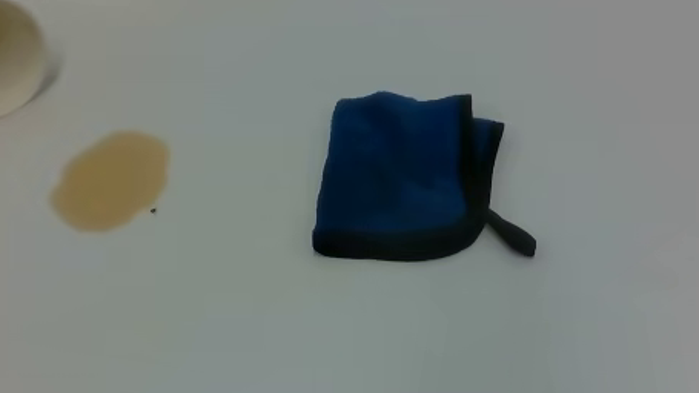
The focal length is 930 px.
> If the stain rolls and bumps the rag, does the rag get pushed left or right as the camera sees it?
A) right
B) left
A
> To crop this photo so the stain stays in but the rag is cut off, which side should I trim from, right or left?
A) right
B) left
A
